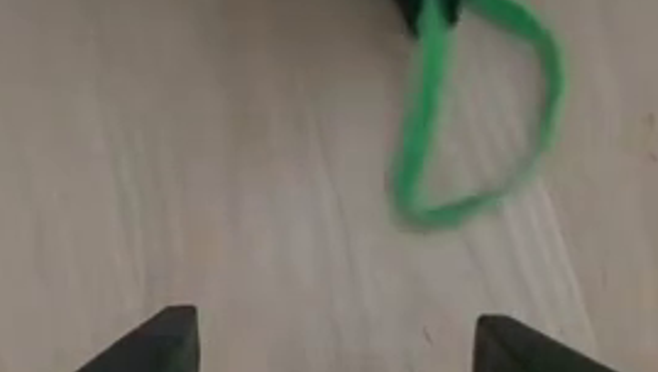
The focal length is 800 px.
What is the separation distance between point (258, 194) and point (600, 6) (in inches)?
3.70

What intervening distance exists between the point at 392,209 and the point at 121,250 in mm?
60

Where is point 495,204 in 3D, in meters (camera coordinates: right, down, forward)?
(0.036, 0.004, 0.178)

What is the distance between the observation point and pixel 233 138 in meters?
0.176

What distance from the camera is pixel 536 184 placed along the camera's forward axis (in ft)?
0.592

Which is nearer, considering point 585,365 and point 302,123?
point 585,365

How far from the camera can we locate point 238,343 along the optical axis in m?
0.164

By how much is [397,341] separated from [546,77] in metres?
0.071

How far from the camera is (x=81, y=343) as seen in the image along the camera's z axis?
0.527ft

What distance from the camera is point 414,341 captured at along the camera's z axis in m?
0.169

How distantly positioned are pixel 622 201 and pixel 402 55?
0.059 metres

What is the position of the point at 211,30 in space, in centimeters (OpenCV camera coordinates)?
(-2.7, -3.6, 18.2)

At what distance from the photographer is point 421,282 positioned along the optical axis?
172 mm

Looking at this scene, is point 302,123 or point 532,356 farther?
point 302,123

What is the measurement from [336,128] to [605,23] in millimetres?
70

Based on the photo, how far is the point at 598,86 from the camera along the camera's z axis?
0.618ft

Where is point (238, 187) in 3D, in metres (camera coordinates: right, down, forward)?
(-0.020, 0.000, 0.173)

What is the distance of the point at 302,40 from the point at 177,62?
0.029 metres

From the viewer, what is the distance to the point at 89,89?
0.574 ft

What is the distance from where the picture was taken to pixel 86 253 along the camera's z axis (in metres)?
0.166

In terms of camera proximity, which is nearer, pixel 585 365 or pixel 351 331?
pixel 585 365
